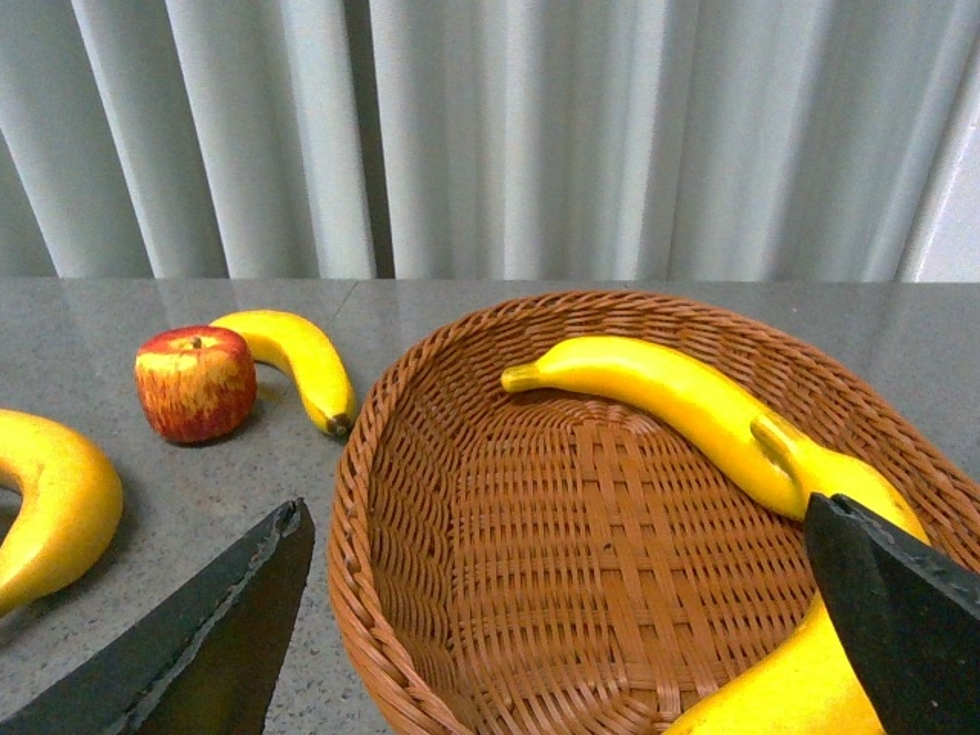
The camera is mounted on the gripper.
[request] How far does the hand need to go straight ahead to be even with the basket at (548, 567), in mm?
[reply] ~120 mm
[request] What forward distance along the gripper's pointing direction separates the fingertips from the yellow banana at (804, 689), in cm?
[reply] ~3.3 cm
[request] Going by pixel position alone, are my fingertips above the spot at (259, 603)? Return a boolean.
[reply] true
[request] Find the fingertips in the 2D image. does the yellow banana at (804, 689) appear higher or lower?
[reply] lower
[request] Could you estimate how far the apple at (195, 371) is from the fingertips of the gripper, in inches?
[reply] ~12.4 in
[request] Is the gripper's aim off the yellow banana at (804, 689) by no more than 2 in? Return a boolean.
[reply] false
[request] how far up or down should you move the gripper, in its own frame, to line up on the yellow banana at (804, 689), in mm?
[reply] 101 mm down
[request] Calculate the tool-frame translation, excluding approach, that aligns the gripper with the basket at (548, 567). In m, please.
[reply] 0.018 m right and 0.145 m down
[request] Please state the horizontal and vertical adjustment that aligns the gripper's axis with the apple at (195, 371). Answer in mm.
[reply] 182 mm left and 107 mm down
